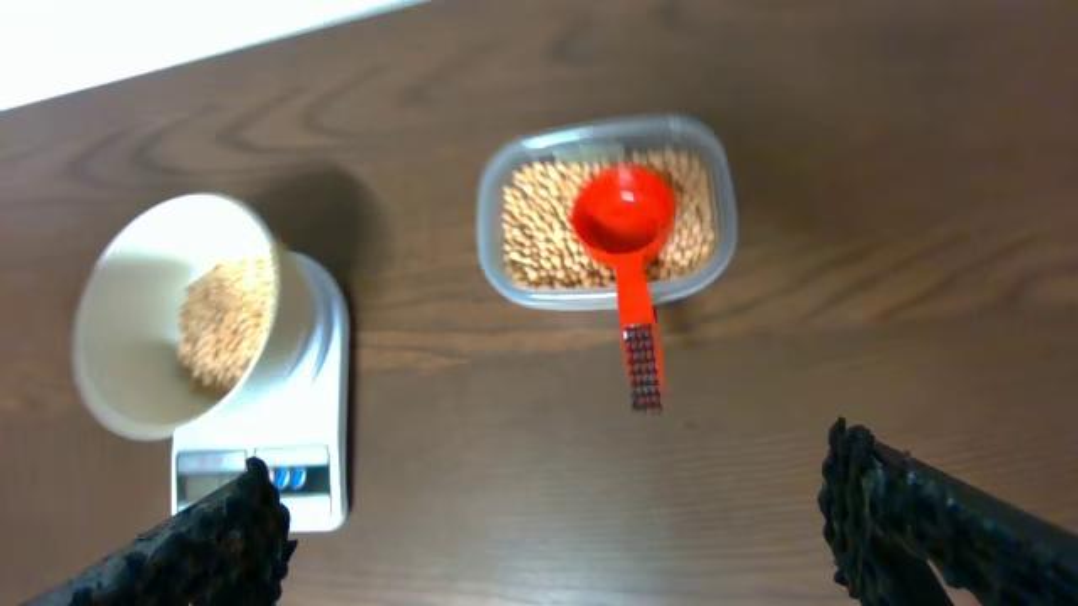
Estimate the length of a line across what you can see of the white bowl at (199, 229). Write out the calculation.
Actual span ≈ 17.1 cm
Edge pixels: (72, 359), (293, 263)
Span in the image = √((293 − 72)² + (359 − 263)²) = 241 px
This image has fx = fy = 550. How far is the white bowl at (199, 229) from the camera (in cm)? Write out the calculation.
Depth = focal length × actual span ÷ span in the image = 550 × 17.1 ÷ 241 = 39.0 cm
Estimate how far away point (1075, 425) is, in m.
0.32
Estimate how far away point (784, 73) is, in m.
0.41
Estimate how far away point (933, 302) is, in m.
0.35
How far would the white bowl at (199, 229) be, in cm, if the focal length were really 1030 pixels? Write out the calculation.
Depth = focal length × actual span ÷ span in the image = 1030 × 17.1 ÷ 241 = 73.1 cm
